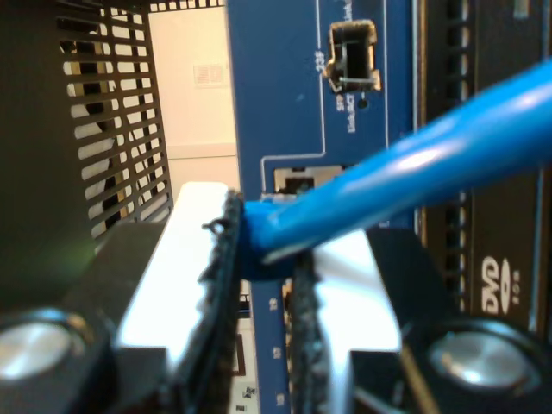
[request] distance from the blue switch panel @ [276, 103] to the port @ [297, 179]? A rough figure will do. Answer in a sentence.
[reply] Taking depth into account, the blue switch panel @ [276, 103] and the port @ [297, 179] are 2 centimeters apart.
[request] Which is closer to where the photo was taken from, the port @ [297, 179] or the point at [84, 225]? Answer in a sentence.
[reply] Depth-wise, of the port @ [297, 179] and the point at [84, 225], the nearer is the port @ [297, 179].
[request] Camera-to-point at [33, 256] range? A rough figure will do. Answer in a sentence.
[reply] Relative to the camera, the point at [33, 256] sits at a depth of 31 centimeters.
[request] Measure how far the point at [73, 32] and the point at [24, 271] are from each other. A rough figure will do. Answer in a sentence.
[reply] As the crow flies, the point at [73, 32] to the point at [24, 271] is 16 centimeters.
